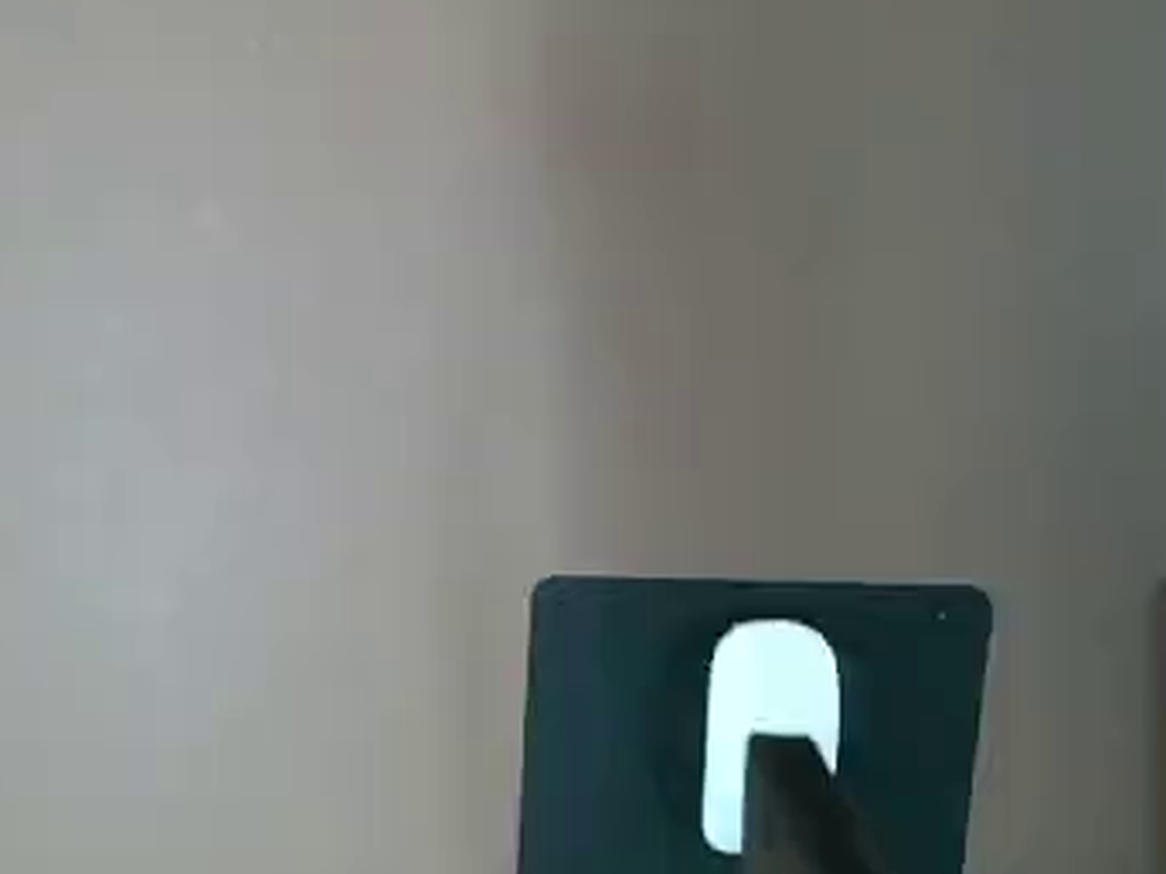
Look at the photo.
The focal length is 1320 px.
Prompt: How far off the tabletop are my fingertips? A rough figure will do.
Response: The tips are 413 mm up.

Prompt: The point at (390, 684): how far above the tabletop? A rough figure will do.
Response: Its height is 0 mm.

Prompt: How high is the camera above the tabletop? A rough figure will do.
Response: It's 559 mm up.

